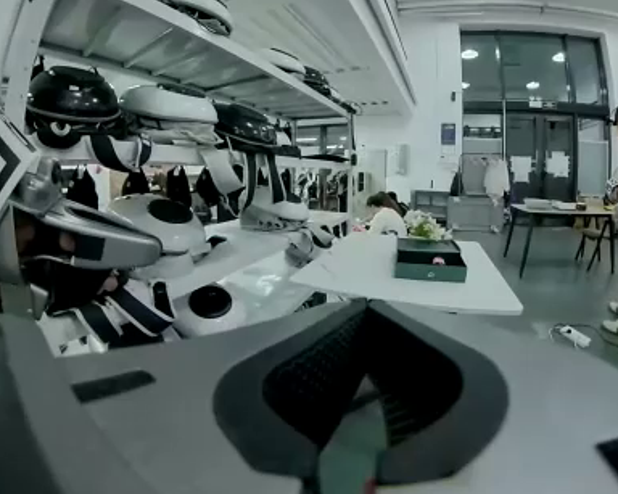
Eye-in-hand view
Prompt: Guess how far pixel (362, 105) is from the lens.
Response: 4.67 m.

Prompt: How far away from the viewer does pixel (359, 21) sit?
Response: 1.43 m.

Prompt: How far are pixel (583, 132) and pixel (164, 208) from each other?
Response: 6.62 m.

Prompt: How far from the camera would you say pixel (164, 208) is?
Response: 0.93 m.

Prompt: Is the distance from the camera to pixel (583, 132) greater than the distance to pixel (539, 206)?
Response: Yes.

